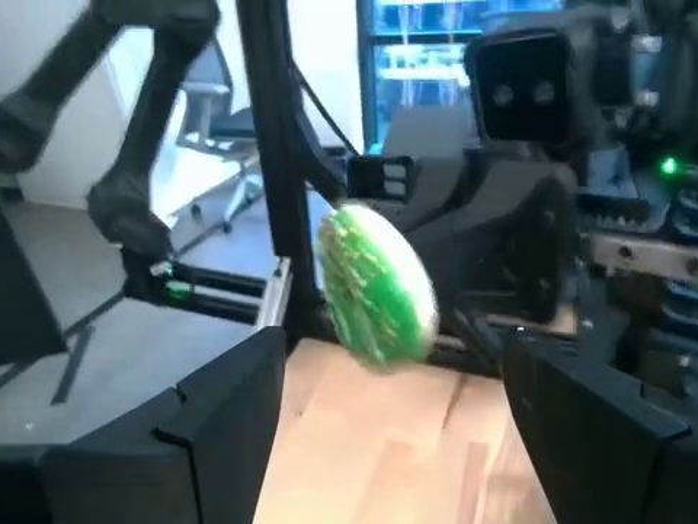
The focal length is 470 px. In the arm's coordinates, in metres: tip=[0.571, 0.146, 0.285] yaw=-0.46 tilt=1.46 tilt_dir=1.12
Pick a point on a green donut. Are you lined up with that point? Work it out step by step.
Green donut: at (377, 284)
Spot straight below the gripper: below the picture
Offset right in the picture ≈ -0.004 m
Offset up in the picture ≈ 0.016 m
Picture right, in the arm's axes = (cos(yaw), sin(yaw)) = (cos(-0.46), sin(-0.46)) = (0.896, -0.444)
Picture up, in the arm's axes = (-sin(yaw), cos(yaw)) = (0.444, 0.896)
Move = offset right * picture right + offset up * picture up = -0.004 * (0.896, -0.444) + 0.016 * (0.444, 0.896) = (0.004, 0.016) m
Goal = tip + move = (0.571, 0.146) + (0.004, 0.016) = (0.575, 0.162) m
Distance to move = sqrt(0.004^2 + 0.016^2) = 0.016 m
Lined up (within 0.02 m)? 0.016 < 0.02, so yes
